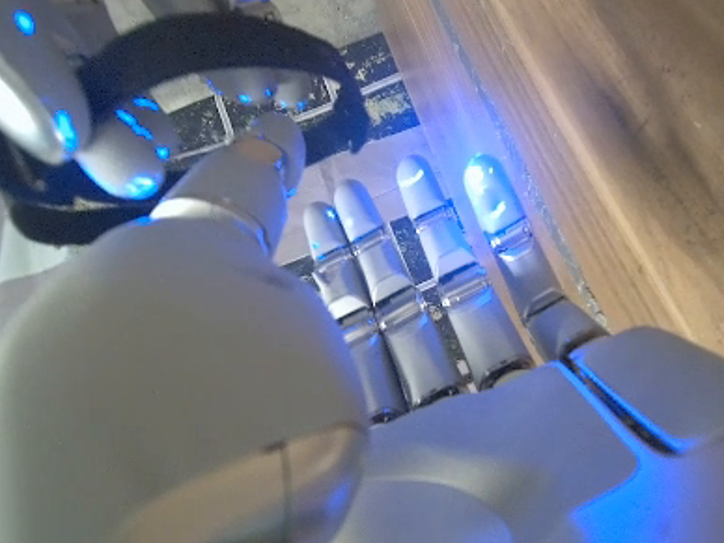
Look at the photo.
Input: Which is nearer to the camera, would you say: the spot at (721, 185) or the spot at (612, 258)?
Output: the spot at (721, 185)
Input: How do the spot at (103, 159) and the spot at (717, 139) compare, which is closer to the camera?
Output: the spot at (103, 159)
Input: Estimate the distance between the camera and the spot at (685, 112).
Output: 15.7 centimeters
Input: So how far away from us is the spot at (424, 139) in this picture?
Output: 70.7 centimeters
Input: please estimate depth for the spot at (308, 8)
Output: 77.6 centimeters
